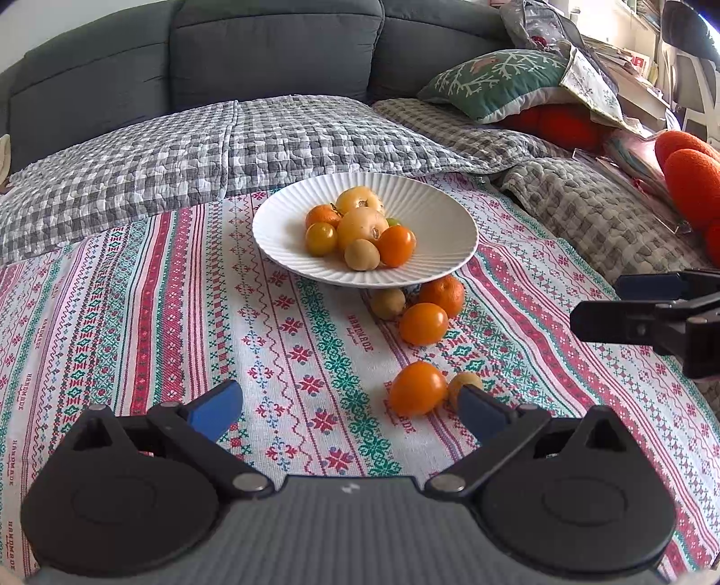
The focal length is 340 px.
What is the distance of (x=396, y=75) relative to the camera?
0.785m

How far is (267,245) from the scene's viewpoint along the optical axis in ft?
0.910

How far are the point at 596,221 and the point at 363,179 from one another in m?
0.315

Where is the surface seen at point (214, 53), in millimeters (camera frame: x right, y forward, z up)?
(-361, 647, 680)

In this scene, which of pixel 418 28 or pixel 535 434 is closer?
pixel 535 434

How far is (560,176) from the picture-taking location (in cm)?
39.7

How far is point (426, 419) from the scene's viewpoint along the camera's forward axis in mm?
207

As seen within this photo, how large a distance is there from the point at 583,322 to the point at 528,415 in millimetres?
74

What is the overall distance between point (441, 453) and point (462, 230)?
20.9 cm

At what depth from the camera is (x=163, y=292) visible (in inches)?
10.85

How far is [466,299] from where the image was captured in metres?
0.290

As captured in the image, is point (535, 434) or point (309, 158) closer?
point (535, 434)

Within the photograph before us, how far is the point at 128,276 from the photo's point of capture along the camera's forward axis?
0.961 feet

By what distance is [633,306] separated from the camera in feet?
0.345

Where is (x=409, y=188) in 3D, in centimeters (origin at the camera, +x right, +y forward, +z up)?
(7.0, 37.1, 14.0)

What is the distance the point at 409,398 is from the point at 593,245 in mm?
346

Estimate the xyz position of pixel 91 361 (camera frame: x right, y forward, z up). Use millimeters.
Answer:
(-219, 219, -45)

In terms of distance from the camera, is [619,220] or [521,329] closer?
[521,329]

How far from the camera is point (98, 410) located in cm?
7.7

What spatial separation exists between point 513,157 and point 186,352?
527 mm

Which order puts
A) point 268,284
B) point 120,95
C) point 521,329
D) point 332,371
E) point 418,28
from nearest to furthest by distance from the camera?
point 332,371, point 521,329, point 268,284, point 120,95, point 418,28

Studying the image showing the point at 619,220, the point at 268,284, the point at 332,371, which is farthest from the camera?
the point at 619,220

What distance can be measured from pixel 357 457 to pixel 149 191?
1.320ft
